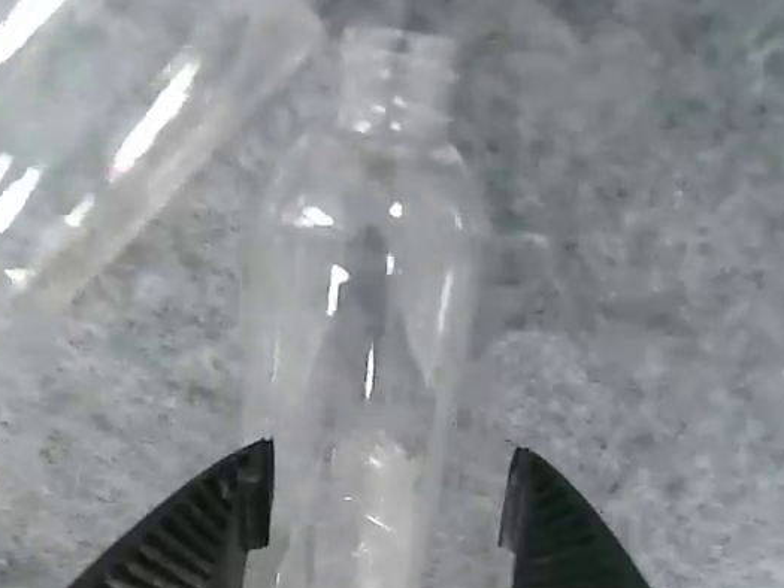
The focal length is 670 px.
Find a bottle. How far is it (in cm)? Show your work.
Location: (359, 261)
Edge pixels: (244, 313), (464, 349)
Apparent size = sqrt((464 - 244)^2 + (349 - 313)^2) = 223 px
Real size ≈ 5.0 cm
Distance from the camera = focal length * real size / apparent size = 670 * 5.0 / 223 = 15.0 cm
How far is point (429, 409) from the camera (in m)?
0.159
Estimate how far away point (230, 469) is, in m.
0.120
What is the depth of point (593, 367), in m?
0.154
